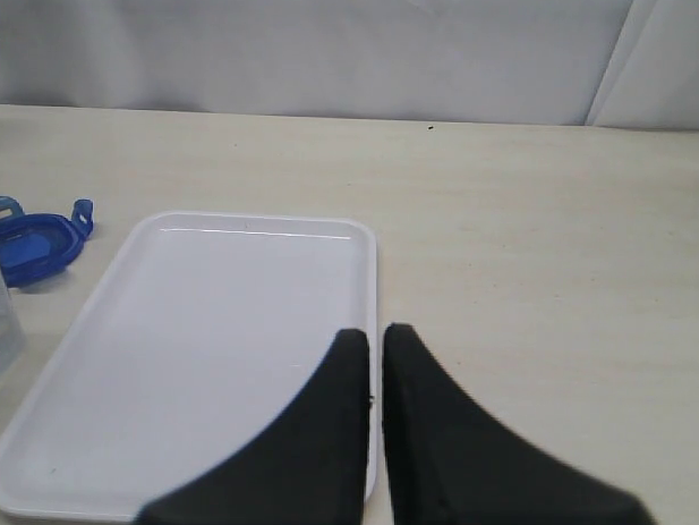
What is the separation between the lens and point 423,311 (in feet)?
1.331

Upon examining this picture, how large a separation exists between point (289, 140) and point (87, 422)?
0.390 m

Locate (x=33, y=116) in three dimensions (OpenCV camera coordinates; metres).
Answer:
(-0.372, -0.172, 0.659)

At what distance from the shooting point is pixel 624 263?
0.459 metres

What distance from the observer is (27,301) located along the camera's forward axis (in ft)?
1.326

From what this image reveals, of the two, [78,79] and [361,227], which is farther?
[78,79]

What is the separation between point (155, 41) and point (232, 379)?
0.455m

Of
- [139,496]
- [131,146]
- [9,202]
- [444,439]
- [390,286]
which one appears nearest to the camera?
[444,439]

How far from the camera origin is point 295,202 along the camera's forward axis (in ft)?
1.707

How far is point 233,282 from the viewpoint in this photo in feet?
1.390

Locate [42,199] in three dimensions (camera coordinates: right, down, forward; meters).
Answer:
(-0.280, -0.058, 0.514)

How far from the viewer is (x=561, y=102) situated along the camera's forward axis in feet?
2.125

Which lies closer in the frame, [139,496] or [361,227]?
[139,496]

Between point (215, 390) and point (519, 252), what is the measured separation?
0.268m

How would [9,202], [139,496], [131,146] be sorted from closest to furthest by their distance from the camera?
[139,496], [9,202], [131,146]

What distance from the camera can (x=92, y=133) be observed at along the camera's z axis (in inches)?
24.67

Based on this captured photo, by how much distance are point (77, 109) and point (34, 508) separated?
0.536 metres

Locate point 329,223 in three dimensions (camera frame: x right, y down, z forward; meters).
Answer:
(-0.017, -0.033, 0.472)

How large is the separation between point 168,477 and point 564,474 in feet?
0.917

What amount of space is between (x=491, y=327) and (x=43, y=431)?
0.283 m

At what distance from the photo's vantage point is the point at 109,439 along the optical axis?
0.316 m

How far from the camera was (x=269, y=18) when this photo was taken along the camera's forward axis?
1.990 feet

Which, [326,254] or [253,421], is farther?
[326,254]
